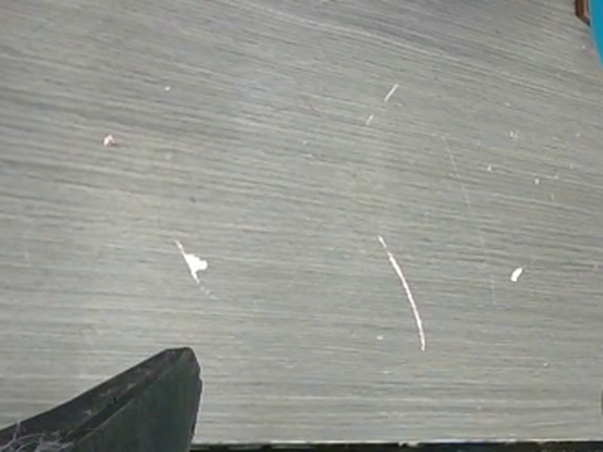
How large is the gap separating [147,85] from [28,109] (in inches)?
1.92

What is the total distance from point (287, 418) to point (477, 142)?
0.604 ft

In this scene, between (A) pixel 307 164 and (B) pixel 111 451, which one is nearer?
(B) pixel 111 451

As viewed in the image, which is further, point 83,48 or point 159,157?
point 159,157

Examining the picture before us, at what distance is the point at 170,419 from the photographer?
0.441 feet

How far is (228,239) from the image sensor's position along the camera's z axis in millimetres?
361

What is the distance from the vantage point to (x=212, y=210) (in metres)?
0.354

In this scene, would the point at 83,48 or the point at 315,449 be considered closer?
the point at 83,48

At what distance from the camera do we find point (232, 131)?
347 millimetres

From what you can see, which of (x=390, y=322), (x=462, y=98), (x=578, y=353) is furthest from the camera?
(x=578, y=353)

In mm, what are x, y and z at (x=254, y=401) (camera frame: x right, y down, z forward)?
(-25, 95, 390)

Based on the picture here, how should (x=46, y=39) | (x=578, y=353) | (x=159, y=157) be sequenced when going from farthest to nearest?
(x=578, y=353) > (x=159, y=157) > (x=46, y=39)

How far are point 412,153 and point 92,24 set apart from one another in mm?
161

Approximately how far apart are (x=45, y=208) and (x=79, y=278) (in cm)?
3.5

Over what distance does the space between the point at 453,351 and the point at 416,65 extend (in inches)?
6.66

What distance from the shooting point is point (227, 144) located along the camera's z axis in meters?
0.348

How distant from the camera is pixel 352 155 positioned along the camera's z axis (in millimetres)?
368

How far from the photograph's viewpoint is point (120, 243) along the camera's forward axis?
0.346 m

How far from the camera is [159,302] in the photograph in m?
0.359

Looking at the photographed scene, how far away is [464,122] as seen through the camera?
1.252 ft

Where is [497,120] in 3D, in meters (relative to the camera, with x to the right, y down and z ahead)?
(0.106, -0.058, 0.387)

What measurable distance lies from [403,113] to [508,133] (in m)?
0.065

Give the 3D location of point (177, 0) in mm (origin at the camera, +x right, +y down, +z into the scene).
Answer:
(-51, -95, 325)
